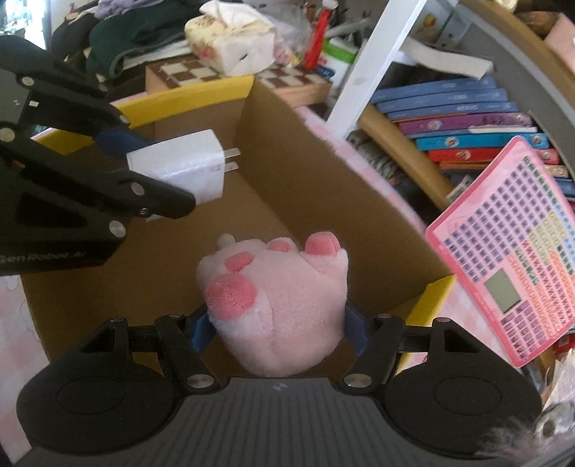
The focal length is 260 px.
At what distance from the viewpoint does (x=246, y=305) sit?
10.6 cm

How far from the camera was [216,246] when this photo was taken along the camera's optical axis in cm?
25.2

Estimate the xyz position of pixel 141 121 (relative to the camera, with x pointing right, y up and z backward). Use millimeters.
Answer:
(-104, 90, -172)

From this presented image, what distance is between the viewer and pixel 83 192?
76mm

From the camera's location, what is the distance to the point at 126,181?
99 millimetres

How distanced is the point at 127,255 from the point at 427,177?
417 millimetres

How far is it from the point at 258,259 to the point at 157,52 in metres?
0.427

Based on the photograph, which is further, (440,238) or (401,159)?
(401,159)

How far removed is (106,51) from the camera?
0.985 ft

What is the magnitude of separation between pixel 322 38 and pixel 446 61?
213 millimetres

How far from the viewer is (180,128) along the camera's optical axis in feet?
0.686

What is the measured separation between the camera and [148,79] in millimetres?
319

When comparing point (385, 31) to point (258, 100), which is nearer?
point (258, 100)

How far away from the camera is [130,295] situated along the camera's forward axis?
0.204 metres

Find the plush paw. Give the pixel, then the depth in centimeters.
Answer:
[277, 305], 11.4 centimeters

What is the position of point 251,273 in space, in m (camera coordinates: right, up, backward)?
(-0.012, -0.016, -0.121)

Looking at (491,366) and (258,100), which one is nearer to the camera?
(491,366)

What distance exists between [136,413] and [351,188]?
0.649 feet
